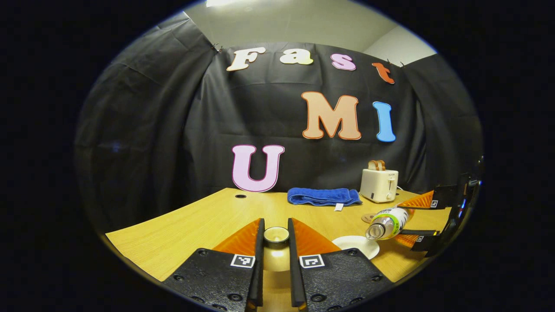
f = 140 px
Give me the range from the camera to the spot at pixel [281, 105]. Answer: Looks like 0.884 m.
between the spot at pixel [194, 233] and the spot at pixel [284, 216] which is further from camera Answer: The spot at pixel [284, 216] is more distant.
whats closer to the camera the spot at pixel [192, 84] or the spot at pixel [255, 215] Answer: Going with the spot at pixel [255, 215].
